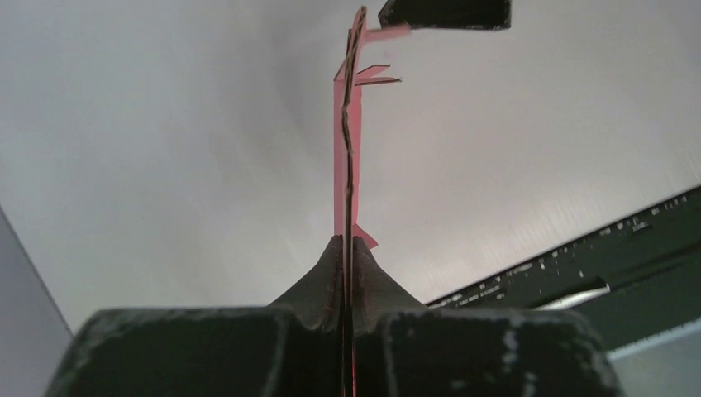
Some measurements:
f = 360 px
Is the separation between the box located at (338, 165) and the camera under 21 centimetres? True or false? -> false
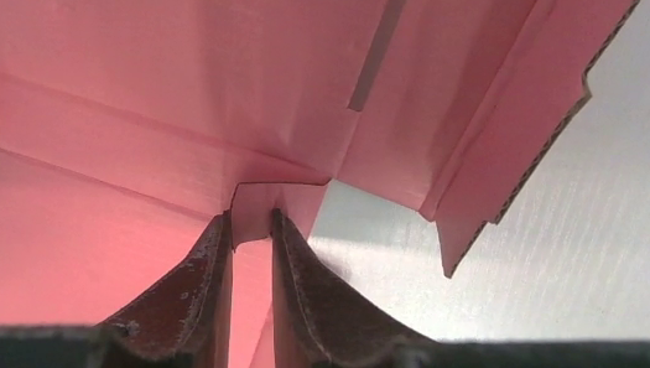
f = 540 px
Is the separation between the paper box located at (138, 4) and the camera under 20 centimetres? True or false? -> true
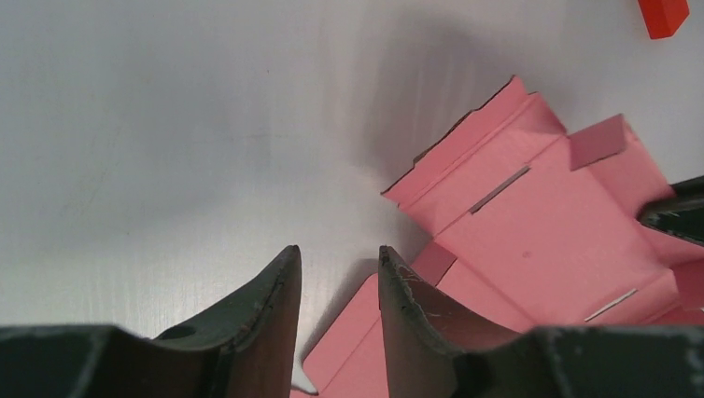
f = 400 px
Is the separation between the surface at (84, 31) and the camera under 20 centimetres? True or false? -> true
